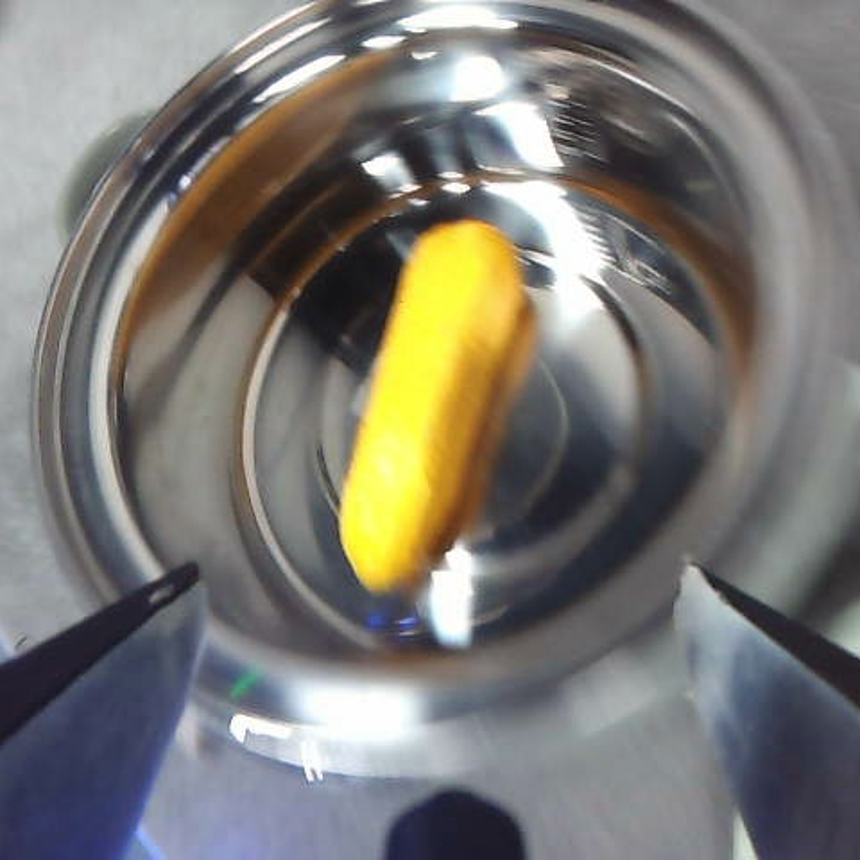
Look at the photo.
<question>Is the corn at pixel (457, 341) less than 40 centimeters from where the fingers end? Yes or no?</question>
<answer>Yes</answer>
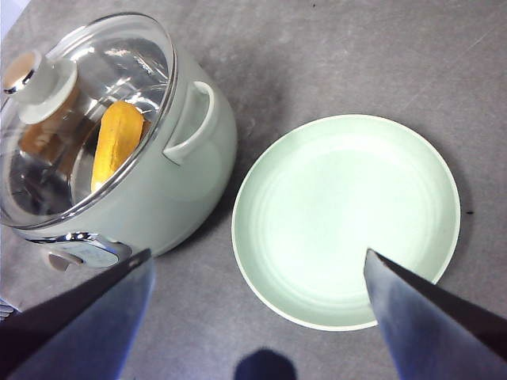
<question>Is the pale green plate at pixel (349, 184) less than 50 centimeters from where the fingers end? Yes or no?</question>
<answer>Yes</answer>
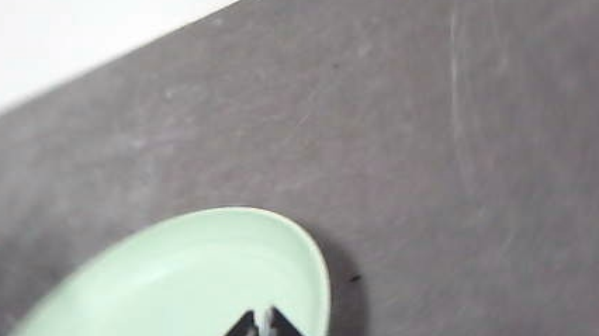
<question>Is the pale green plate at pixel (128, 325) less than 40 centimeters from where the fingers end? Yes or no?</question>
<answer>Yes</answer>
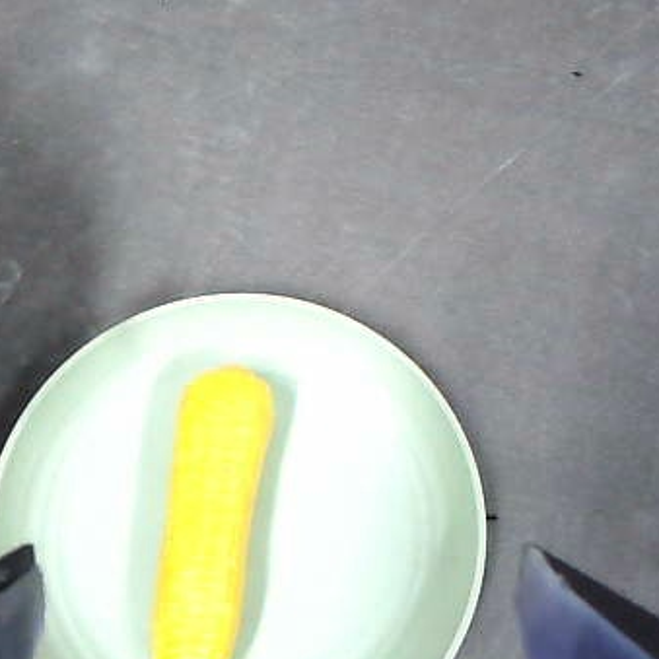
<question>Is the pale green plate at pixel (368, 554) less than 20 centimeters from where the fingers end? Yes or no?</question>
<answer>No</answer>
